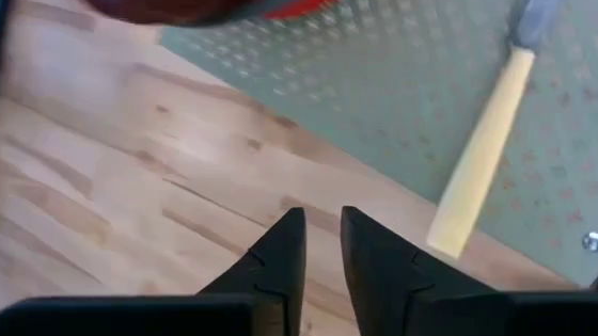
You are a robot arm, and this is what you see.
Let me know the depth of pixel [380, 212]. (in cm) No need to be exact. 34 centimetres
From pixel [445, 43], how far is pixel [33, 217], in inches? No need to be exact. 25 inches
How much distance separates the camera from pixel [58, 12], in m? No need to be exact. 0.52 metres
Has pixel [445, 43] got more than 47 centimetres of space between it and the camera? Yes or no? no
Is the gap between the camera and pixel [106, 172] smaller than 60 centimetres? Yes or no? yes
